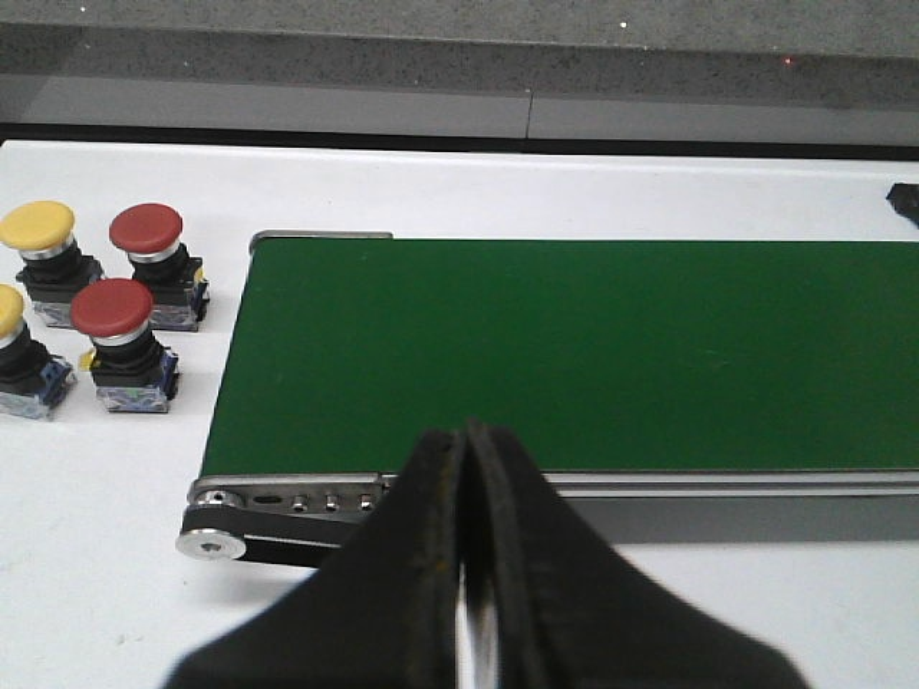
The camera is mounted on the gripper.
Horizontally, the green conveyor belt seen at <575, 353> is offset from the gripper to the right.
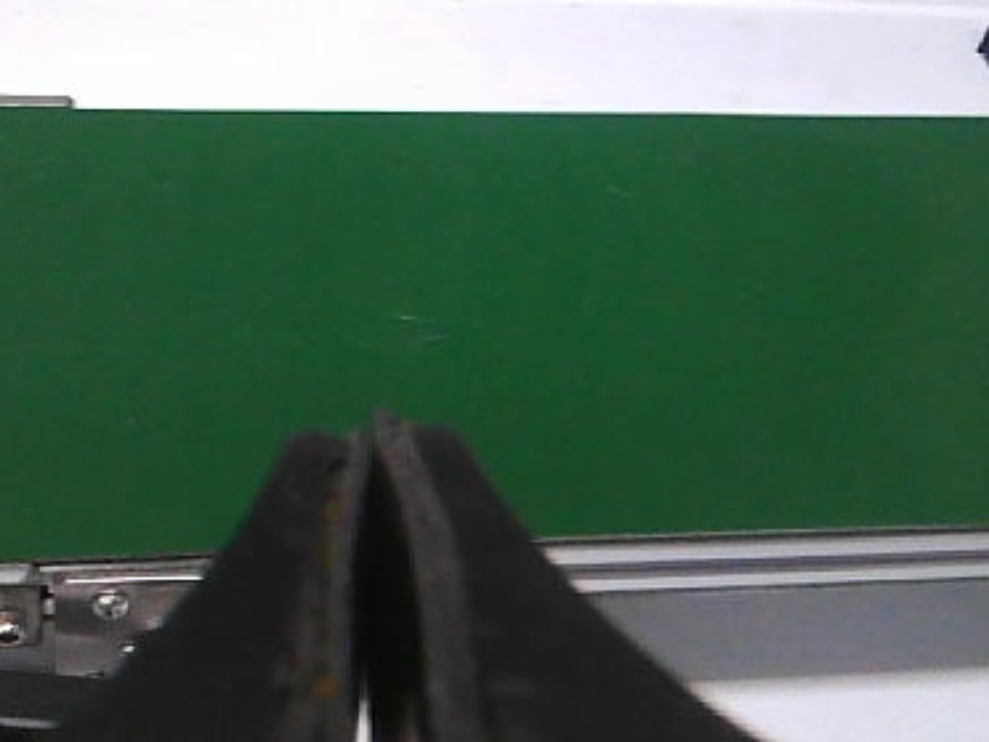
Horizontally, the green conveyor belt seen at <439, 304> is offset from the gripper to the right.
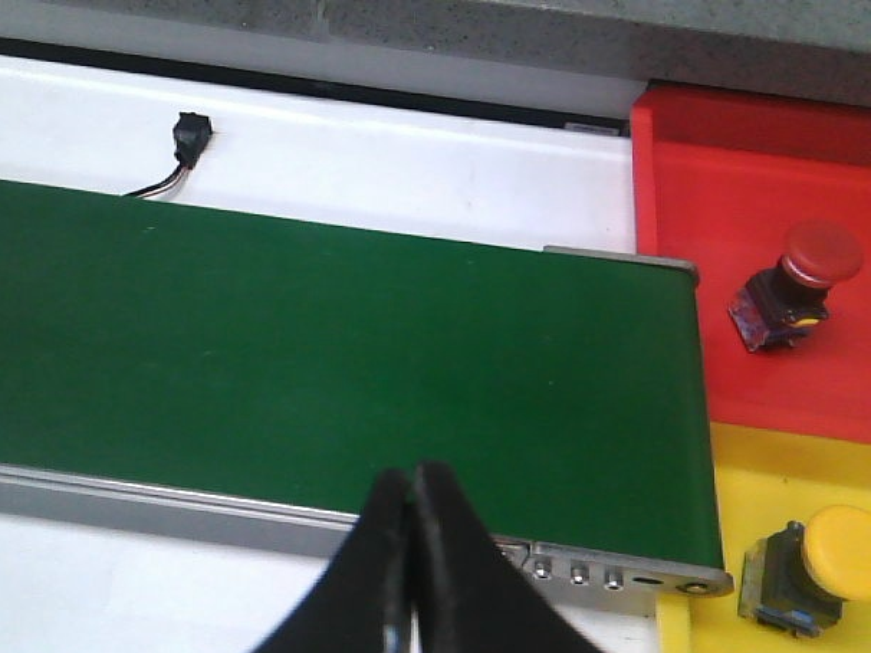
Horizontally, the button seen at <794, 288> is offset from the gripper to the right.
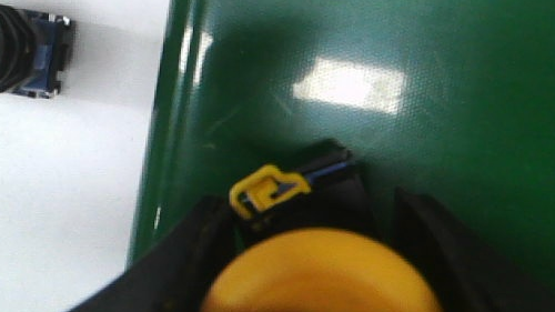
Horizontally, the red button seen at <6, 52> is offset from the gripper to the left.
